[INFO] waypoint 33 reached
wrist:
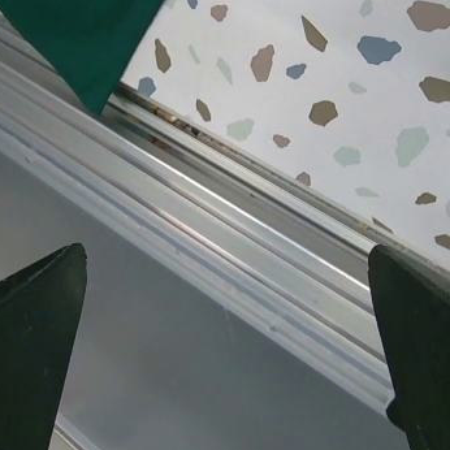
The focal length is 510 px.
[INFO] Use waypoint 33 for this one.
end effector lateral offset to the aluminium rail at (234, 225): right: 0.003m
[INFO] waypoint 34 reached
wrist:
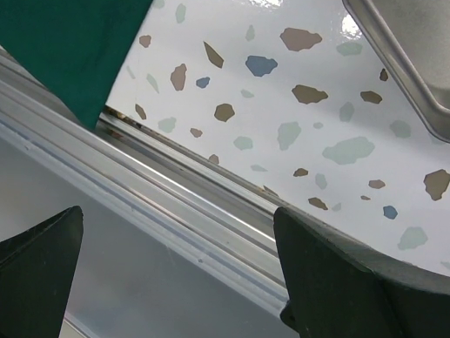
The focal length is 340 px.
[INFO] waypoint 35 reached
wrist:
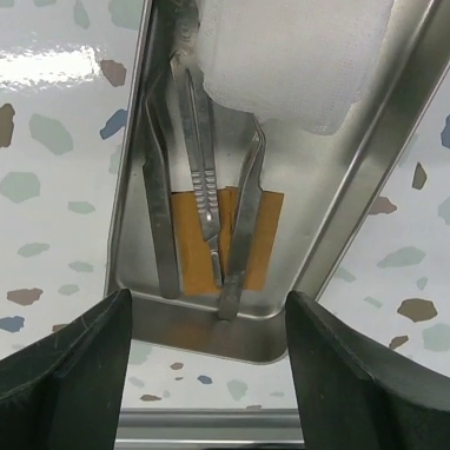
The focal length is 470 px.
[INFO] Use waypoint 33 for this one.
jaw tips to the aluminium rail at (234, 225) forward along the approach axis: 0.111m
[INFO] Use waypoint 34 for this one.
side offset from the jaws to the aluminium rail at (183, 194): right: 0.003m
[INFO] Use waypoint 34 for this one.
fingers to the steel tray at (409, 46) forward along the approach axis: 0.062m
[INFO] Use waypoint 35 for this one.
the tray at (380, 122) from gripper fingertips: 0.091m
